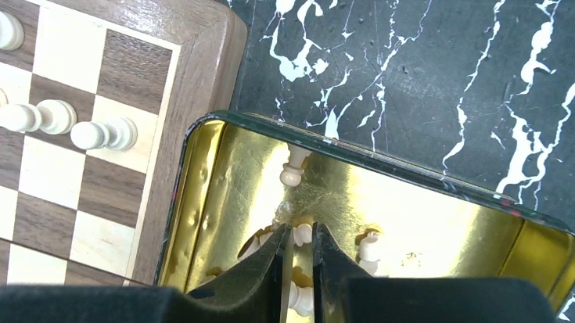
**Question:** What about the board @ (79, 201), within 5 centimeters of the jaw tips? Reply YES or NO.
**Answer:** NO.

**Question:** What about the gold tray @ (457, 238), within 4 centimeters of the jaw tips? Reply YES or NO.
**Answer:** NO.

